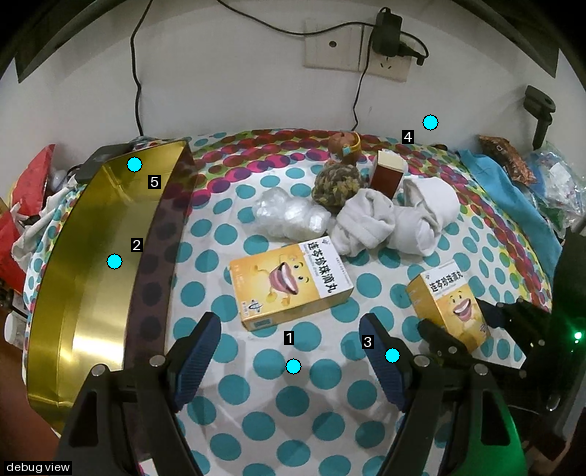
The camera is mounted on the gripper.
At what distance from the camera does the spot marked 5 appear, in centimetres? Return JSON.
{"result_cm": 25}
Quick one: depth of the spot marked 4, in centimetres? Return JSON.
{"result_cm": 31}
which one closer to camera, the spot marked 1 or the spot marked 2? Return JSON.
{"result": "spot marked 1"}
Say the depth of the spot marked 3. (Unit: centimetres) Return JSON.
{"result_cm": 8}
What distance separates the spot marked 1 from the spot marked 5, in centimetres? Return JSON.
{"result_cm": 32}
